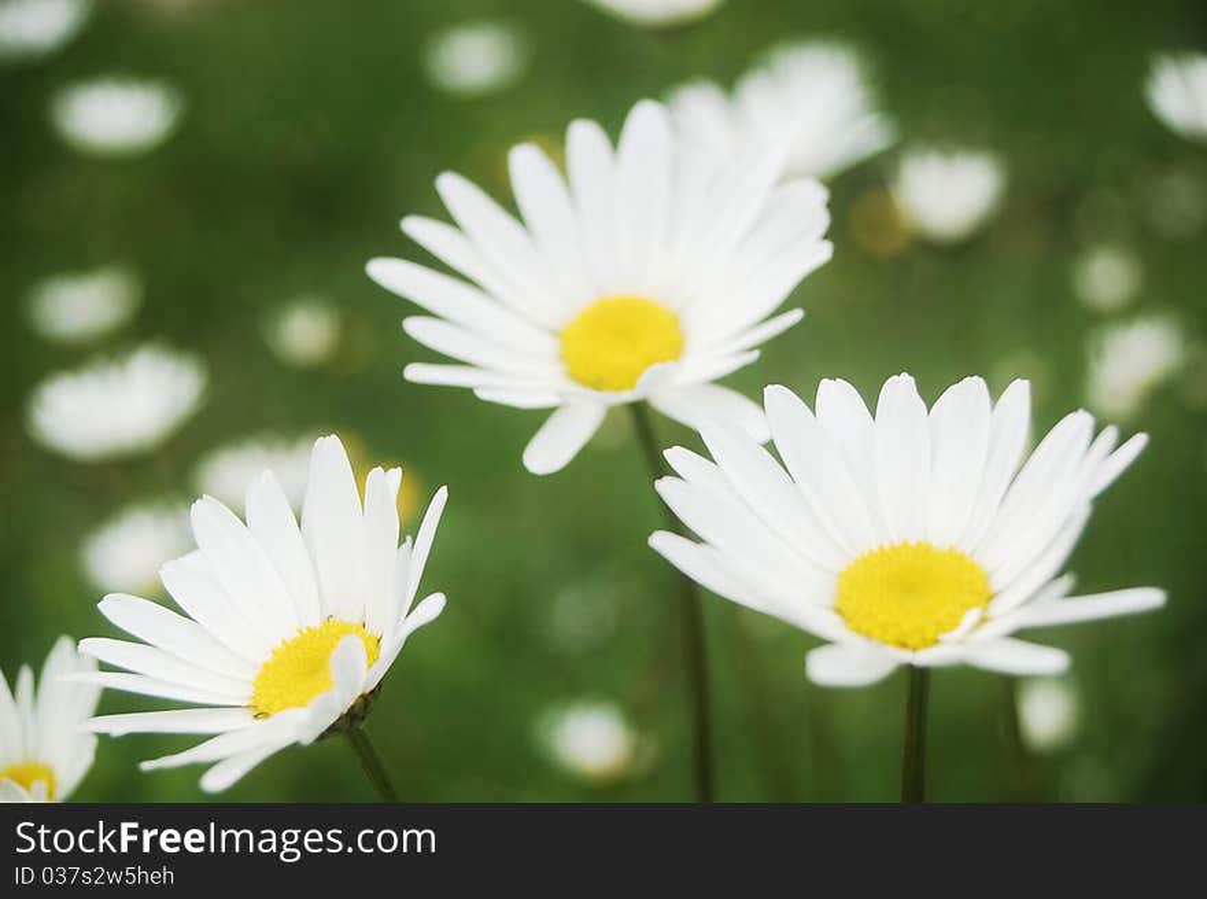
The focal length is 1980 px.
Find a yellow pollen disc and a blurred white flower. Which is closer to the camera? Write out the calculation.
Yellow pollen disc: at (910, 593), depth ≈ 19.5 cm
Blurred white flower: at (790, 111), depth ≈ 35.7 cm
Comparison: 19.5 < 35.7
Closer to the camera: yellow pollen disc
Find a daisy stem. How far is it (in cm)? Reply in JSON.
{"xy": [689, 622], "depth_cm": 23.1}
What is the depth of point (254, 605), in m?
0.210
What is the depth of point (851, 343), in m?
0.436
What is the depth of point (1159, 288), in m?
0.411
